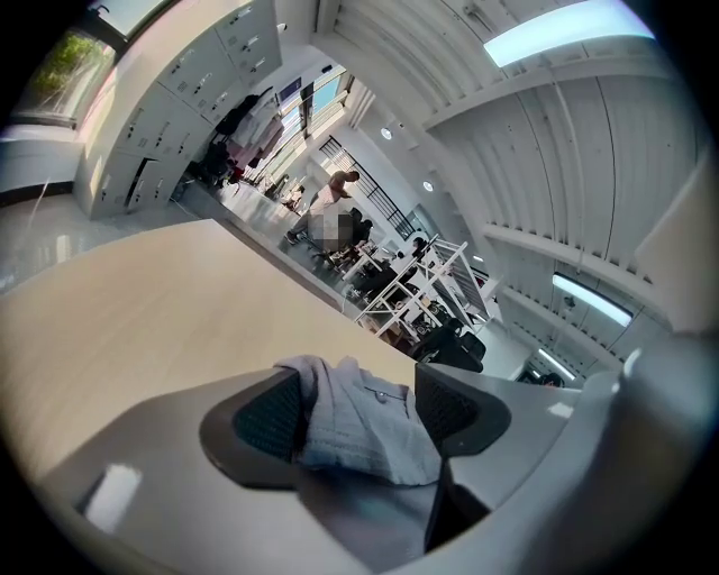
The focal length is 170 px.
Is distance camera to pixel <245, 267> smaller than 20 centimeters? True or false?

False

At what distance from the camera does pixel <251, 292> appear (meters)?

About 0.263 meters

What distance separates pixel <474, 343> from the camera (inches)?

About 56.6 inches

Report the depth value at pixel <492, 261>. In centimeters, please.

About 282.8 centimeters

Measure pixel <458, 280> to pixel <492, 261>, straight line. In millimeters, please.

About 947 millimeters

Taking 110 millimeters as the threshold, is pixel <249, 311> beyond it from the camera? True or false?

True

